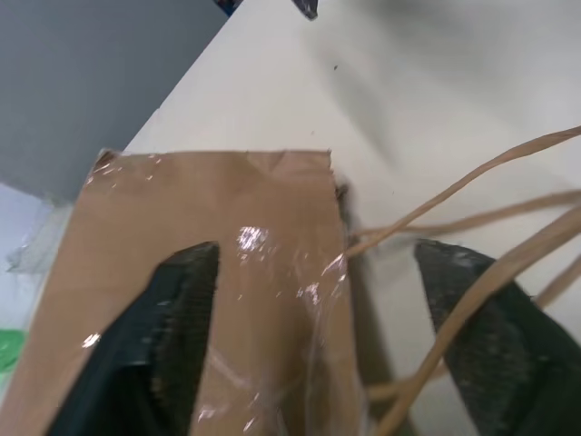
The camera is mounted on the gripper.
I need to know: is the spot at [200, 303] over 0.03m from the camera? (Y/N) Y
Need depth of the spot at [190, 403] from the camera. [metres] The depth is 0.075m.
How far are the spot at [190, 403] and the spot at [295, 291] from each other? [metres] That's roughly 0.060m.
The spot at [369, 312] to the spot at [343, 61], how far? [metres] Somewhere around 0.198m.
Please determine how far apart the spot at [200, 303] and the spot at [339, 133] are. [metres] Around 0.171m.
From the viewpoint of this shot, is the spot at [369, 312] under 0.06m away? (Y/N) N
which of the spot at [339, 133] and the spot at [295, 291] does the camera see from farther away The spot at [339, 133] is deeper.
